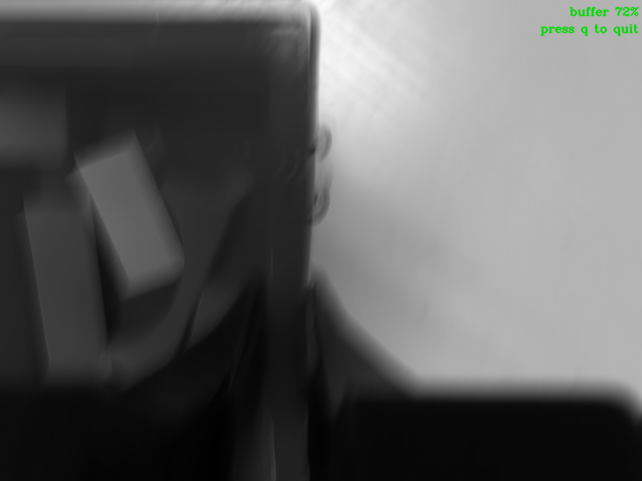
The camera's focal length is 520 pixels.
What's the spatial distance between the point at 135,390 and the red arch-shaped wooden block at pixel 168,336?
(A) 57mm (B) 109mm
(B) 109mm
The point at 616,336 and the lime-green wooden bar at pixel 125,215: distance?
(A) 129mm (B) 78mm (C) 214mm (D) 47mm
(C) 214mm
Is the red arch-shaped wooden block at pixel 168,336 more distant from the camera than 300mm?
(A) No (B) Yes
(A) No
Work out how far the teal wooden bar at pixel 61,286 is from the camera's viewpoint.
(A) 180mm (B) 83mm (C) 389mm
(A) 180mm
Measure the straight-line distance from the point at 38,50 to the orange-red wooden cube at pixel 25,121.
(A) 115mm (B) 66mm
(B) 66mm
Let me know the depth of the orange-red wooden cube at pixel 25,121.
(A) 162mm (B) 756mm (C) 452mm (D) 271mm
(A) 162mm
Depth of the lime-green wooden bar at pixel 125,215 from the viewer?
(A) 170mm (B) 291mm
(A) 170mm
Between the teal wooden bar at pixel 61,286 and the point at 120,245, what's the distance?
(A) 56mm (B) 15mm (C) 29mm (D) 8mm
(C) 29mm
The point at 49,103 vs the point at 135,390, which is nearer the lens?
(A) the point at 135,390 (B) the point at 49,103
(A) the point at 135,390
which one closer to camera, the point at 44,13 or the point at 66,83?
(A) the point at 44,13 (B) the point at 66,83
(A) the point at 44,13
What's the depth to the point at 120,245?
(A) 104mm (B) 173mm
(B) 173mm
